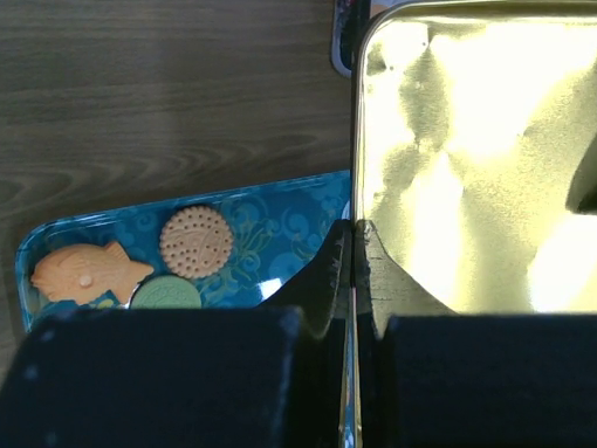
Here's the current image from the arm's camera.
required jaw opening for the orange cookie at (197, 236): 0.047 metres
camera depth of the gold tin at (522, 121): 0.170 metres
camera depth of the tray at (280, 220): 0.353 metres
